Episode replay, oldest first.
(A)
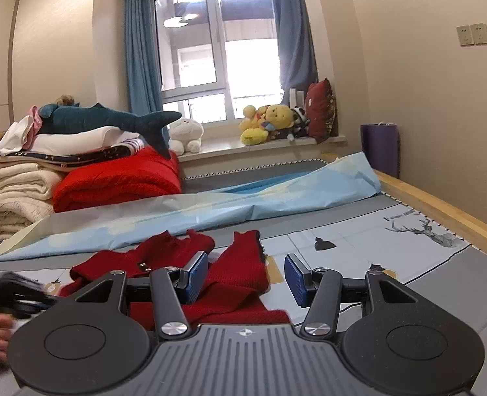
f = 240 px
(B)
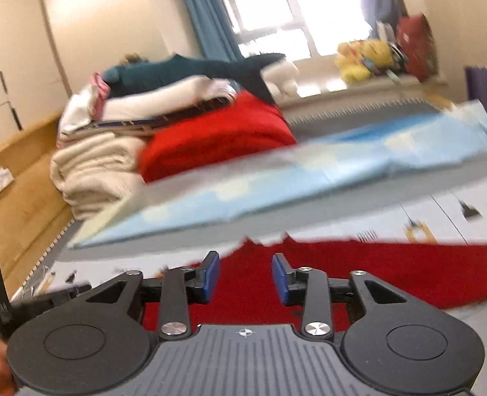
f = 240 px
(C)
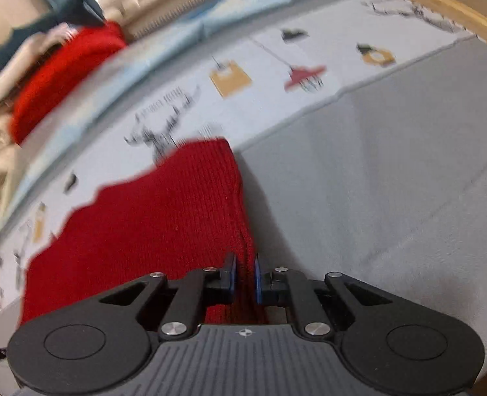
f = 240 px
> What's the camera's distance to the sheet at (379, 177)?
9.1 inches
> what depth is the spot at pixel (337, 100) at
11.9 inches
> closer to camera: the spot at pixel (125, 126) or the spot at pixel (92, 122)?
The spot at pixel (125, 126)
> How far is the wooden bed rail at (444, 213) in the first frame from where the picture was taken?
20.7 inches
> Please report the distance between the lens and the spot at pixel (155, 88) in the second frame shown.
36.3 inches
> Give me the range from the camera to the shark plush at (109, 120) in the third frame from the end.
38.5 inches
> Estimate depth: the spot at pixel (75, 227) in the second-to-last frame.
41.6 inches
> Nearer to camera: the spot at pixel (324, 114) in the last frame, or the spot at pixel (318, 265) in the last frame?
The spot at pixel (318, 265) in the last frame
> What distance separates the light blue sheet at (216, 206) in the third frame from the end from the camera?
34.8 inches
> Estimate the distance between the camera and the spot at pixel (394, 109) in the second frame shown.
39.7 inches
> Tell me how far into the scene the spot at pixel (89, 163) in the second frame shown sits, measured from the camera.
36.9 inches
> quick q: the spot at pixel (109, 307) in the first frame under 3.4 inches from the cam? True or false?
True
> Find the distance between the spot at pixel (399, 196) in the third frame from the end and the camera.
29.1 inches
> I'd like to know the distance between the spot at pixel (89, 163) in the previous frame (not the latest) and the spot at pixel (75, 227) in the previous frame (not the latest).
15.2 inches
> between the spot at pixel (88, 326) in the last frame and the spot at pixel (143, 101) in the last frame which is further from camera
The spot at pixel (143, 101) in the last frame
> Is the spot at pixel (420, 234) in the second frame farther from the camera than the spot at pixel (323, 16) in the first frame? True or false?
False
